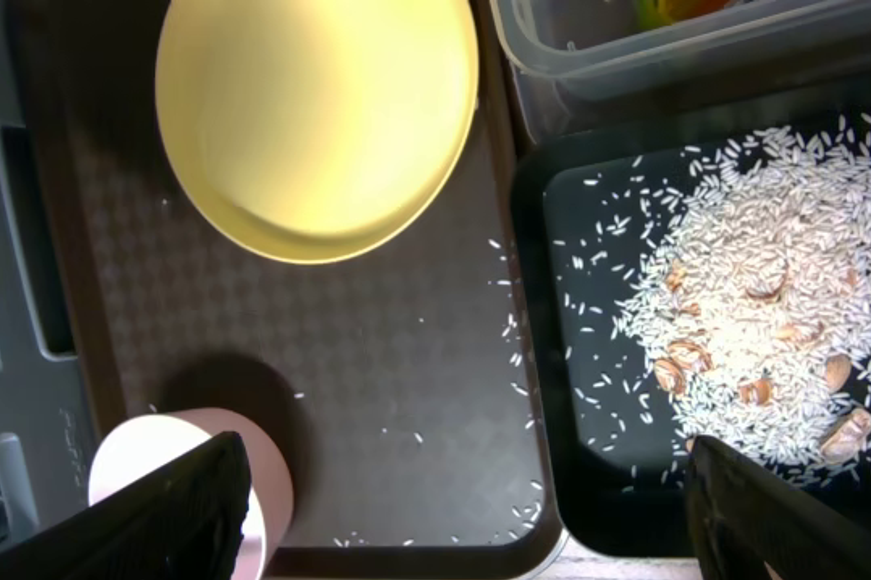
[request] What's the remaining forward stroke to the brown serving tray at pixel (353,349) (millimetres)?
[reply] Approximately 184 millimetres.
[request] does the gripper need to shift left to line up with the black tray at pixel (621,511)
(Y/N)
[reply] N
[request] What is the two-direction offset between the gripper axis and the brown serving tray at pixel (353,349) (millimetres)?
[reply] It's 62 millimetres left and 84 millimetres down in the gripper's frame.
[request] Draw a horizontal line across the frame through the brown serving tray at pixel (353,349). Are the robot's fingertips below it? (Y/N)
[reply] Y.
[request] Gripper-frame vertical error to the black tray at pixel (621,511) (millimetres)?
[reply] The up/down move of the end effector in its own frame that lines it up with the black tray at pixel (621,511) is 139 millimetres down.
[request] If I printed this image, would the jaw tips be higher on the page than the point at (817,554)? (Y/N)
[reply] Y.
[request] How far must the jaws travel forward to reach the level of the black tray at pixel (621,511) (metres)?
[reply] 0.121 metres or so.
